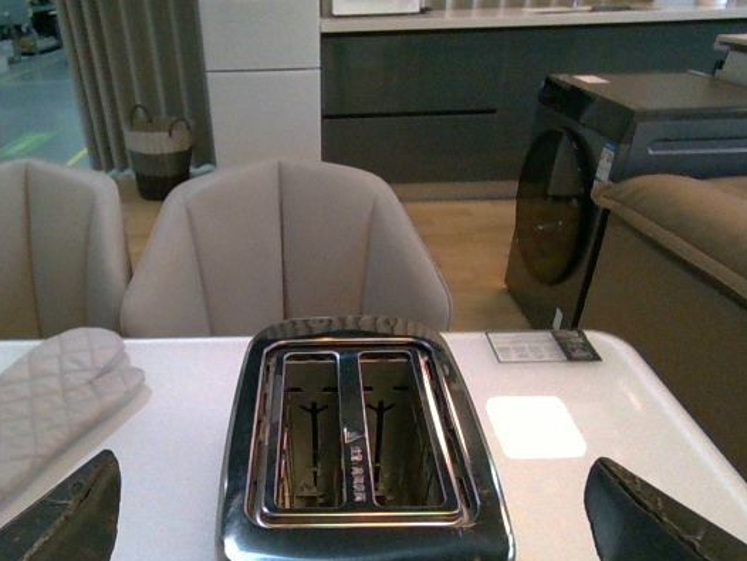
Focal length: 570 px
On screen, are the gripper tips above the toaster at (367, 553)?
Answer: Yes
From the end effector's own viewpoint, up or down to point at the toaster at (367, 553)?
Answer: Down
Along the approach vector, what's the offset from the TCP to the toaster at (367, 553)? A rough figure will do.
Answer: About 11 cm
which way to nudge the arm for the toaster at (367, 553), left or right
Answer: Right
